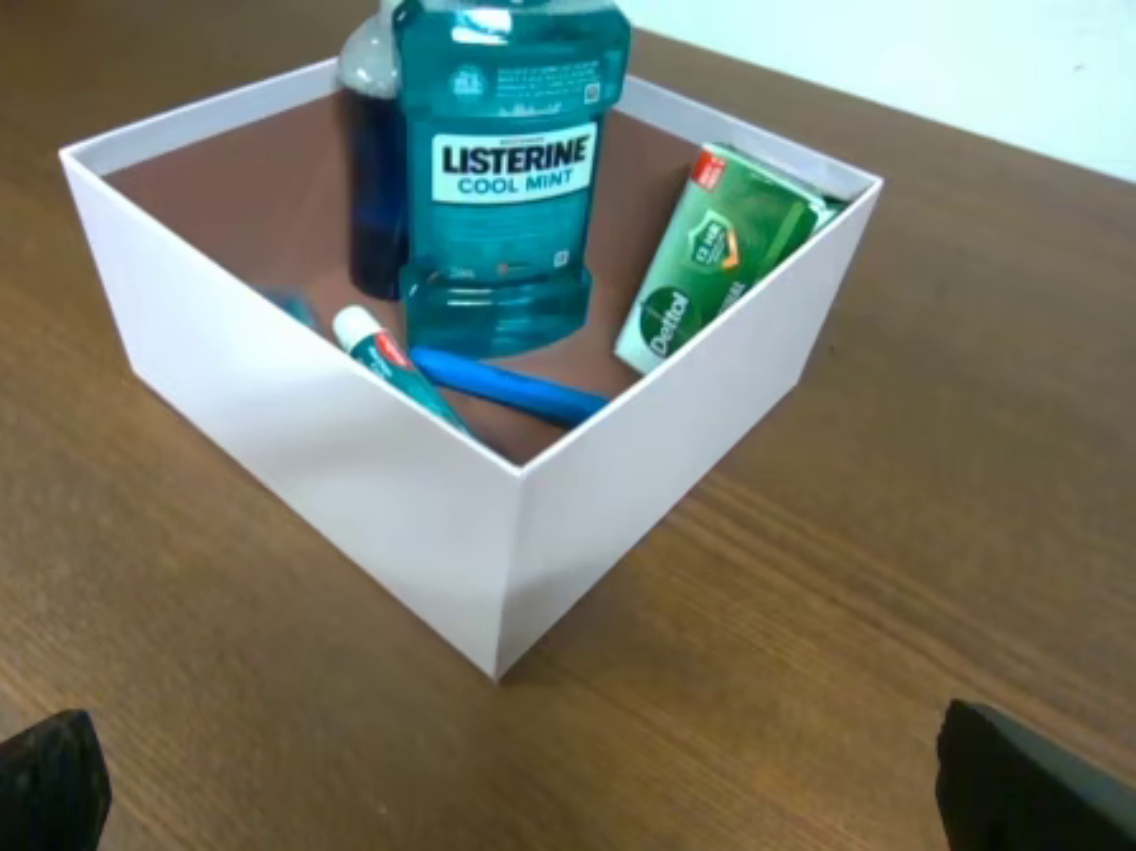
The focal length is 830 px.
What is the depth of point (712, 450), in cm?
29.2
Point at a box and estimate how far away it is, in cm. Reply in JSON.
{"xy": [489, 522], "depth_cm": 19.3}
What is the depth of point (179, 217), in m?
0.30
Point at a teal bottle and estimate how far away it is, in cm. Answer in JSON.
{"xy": [512, 62], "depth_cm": 25.3}
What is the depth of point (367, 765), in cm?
22.5
